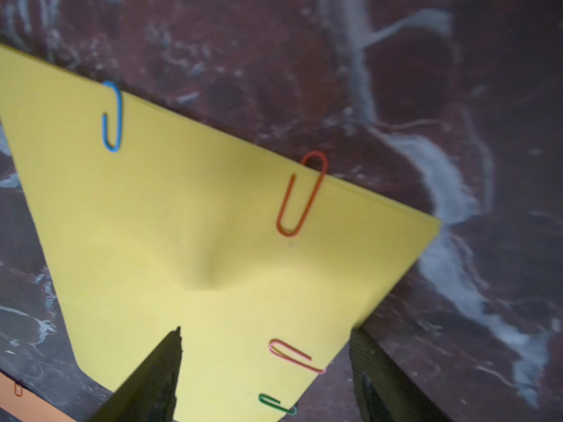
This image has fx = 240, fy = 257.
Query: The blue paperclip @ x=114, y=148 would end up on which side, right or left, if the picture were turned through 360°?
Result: left
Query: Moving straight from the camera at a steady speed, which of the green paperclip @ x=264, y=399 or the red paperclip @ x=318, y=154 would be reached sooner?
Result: the red paperclip
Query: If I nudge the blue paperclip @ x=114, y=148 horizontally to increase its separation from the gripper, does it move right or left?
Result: left
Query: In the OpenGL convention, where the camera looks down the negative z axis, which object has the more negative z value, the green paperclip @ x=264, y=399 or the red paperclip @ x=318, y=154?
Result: the green paperclip
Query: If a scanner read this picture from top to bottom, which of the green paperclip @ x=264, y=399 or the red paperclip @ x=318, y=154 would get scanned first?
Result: the red paperclip
